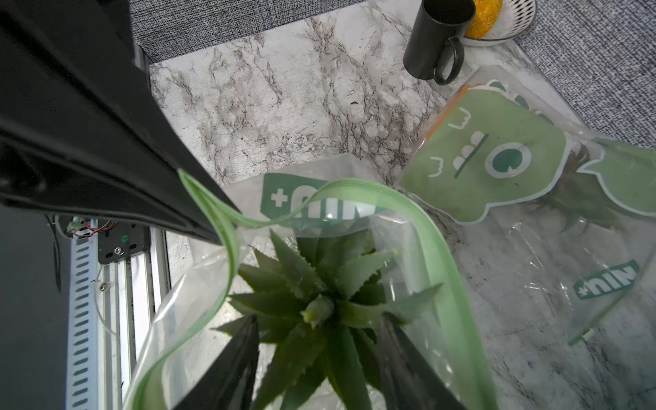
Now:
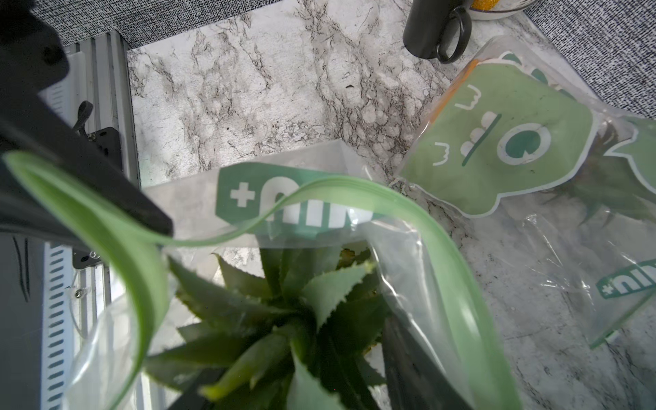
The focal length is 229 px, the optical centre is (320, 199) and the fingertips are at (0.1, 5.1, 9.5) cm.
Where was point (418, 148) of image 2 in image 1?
[415, 161]
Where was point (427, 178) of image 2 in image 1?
[424, 188]
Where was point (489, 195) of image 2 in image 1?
[479, 204]
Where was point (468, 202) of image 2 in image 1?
[460, 210]
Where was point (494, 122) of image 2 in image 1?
[482, 140]
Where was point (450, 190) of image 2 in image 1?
[444, 200]
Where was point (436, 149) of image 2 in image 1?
[431, 163]
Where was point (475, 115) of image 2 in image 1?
[465, 134]
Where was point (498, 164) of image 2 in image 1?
[486, 178]
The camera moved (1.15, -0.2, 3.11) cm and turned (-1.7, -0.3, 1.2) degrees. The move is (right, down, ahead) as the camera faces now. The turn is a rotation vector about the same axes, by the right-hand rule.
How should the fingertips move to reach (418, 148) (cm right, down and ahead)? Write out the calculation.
Same point in image 1: (415, 161)
Lens distortion: small
Corrected for the turn = (415, 161) rotated by (1.7, 0.3, -1.2) degrees = (416, 152)
Disparity in y = 152 − 148 = 4 px, too small to triangulate
Depth by eye ≈ 27.1 cm
Right of the camera ≈ 11.6 cm
Down from the camera ≈ -5.6 cm
From the fingertips = (right, down, depth) − fingertips = (11.6, -5.6, 27.1) − (0.1, 5.1, 9.5) = (11.5, -10.7, 17.6) cm
Is that point where the fingertips would close? no
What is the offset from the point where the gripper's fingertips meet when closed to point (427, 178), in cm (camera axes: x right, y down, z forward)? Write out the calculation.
Same point in image 1: (424, 188)
Lens distortion: small
Corrected for the turn = (424, 188) rotated by (1.7, 0.3, -1.2) degrees = (425, 179)
Disparity in x = 425 − 427 = -2 px, too small to triangulate
Depth by eye ≈ 27.2 cm
Right of the camera ≈ 12.8 cm
Down from the camera ≈ -2.2 cm
From the fingertips = (right, down, depth) − fingertips = (12.8, -2.2, 27.2) − (0.1, 5.1, 9.5) = (12.7, -7.3, 17.7) cm
Is that point where the fingertips would close? no
